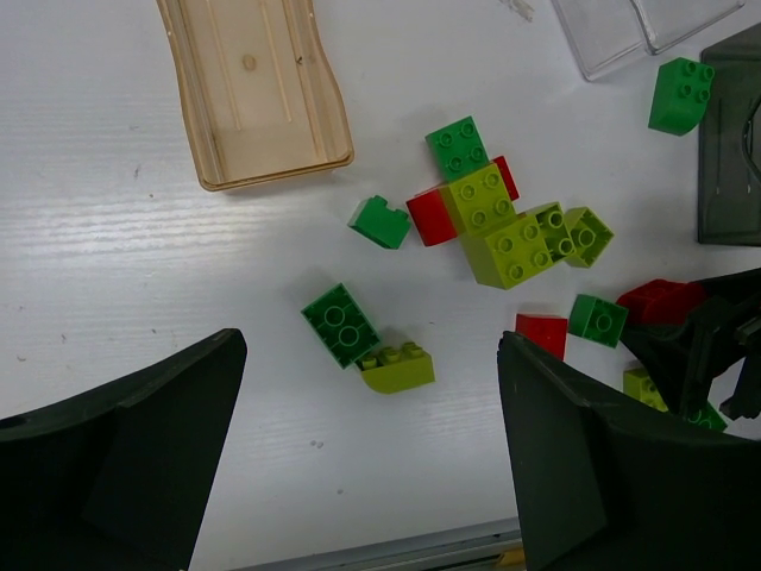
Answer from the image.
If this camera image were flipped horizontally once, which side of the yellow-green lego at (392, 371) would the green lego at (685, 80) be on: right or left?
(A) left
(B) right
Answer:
(A)
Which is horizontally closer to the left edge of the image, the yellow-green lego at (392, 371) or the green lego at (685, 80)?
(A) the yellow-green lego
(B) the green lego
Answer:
(A)
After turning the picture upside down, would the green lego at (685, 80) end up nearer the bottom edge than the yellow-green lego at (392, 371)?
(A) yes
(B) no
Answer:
(A)
